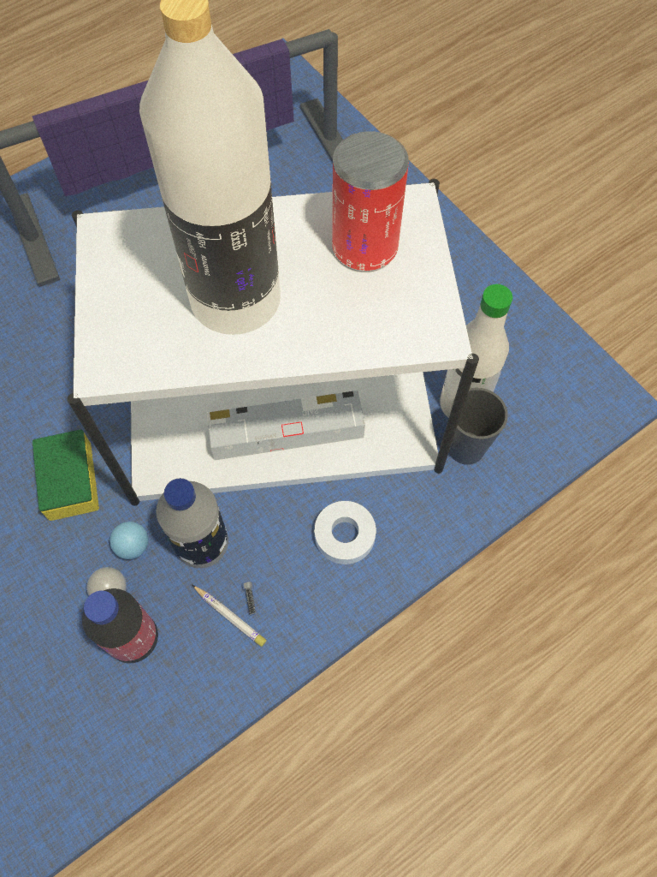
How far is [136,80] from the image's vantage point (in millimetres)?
2412

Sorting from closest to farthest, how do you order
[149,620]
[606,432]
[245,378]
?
[245,378] < [149,620] < [606,432]

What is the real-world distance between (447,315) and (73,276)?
585 mm

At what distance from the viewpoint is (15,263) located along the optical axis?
3.702 feet

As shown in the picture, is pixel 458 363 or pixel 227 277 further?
pixel 458 363

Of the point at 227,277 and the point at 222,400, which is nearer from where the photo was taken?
the point at 227,277

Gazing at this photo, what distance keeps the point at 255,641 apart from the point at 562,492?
1138 mm

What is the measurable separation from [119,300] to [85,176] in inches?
14.39

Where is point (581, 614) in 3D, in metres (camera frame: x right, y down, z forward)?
(0.539, 0.375, 1.738)

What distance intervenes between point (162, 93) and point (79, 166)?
0.557 metres

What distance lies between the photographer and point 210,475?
976mm

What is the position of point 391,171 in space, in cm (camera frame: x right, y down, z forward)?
(5.4, -22.8, 69.7)

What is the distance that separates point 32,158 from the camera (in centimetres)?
228.3

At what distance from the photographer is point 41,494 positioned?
941 mm

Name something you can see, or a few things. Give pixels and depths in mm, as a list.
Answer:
- pencil [231, 617]: 911 mm
- bottle [213, 172]: 580 mm

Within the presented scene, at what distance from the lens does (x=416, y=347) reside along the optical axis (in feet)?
2.509

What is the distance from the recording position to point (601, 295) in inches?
82.13

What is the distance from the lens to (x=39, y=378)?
1050 millimetres
